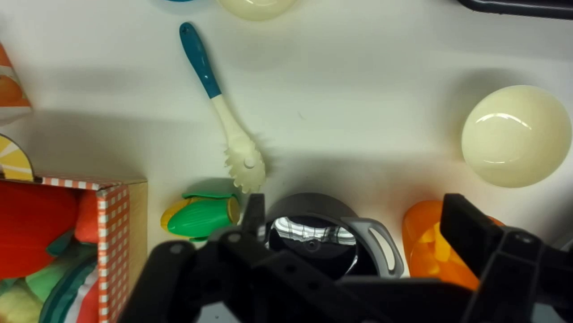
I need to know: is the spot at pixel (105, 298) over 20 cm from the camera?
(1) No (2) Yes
2
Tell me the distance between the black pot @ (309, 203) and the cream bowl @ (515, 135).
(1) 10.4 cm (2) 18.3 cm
2
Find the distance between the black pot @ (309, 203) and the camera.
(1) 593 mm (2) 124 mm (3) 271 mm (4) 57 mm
3
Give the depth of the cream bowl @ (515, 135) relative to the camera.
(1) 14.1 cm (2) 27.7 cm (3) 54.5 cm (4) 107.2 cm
2
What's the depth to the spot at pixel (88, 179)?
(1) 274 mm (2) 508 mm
1
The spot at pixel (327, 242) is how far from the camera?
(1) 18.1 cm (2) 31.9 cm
2
